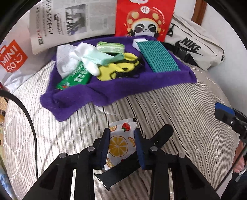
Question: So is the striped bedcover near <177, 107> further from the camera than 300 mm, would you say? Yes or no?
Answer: no

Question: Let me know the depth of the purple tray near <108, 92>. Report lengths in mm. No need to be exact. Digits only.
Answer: 149

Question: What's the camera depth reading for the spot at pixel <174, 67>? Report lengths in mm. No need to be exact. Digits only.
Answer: 210

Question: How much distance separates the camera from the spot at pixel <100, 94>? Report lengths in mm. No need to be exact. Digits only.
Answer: 143

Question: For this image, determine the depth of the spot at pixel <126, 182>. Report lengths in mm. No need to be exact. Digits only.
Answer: 105

